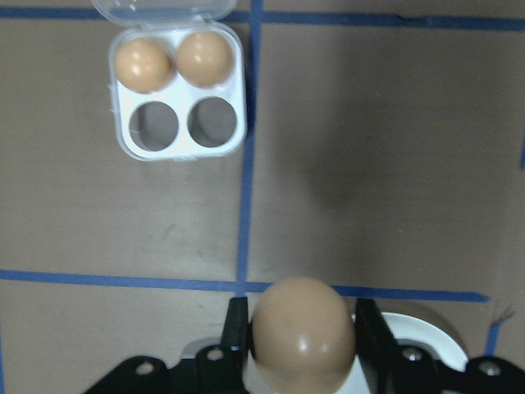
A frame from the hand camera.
i wonder if the brown egg at (205,53) is wider than 3 inches
=> no
Work out which of the brown egg at (205,53) and the egg tray at (205,123) is closer to the camera.
=> the brown egg
